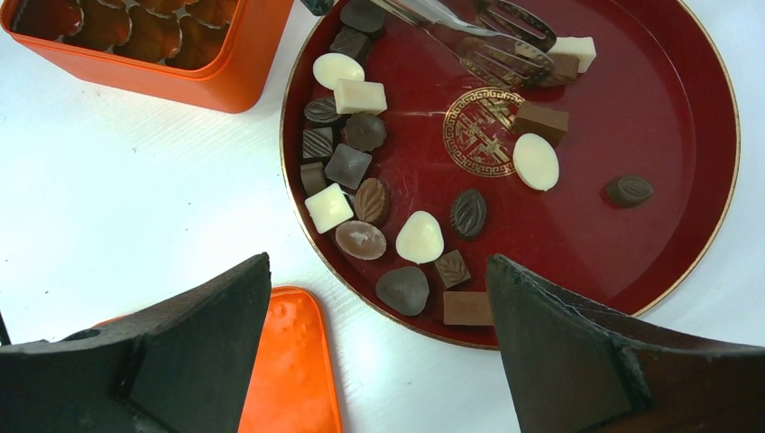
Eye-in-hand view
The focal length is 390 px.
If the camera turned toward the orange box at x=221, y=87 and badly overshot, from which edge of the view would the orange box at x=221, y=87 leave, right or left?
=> right
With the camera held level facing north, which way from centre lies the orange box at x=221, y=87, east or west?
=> west
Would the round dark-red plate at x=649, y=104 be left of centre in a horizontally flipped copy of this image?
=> yes
